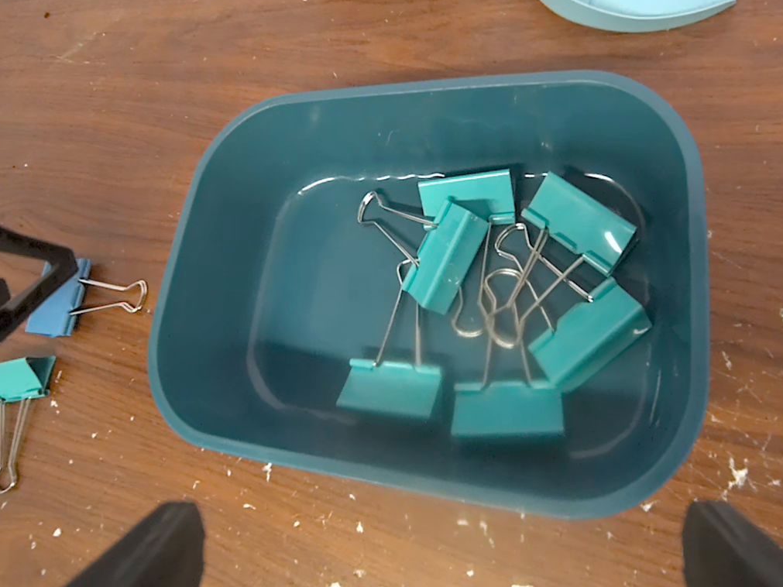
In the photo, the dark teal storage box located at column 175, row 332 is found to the left of the gripper.
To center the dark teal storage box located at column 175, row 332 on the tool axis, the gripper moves 0.122 m to the left and 0.072 m down.
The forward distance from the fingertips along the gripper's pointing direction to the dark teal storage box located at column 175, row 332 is 0.153 m.
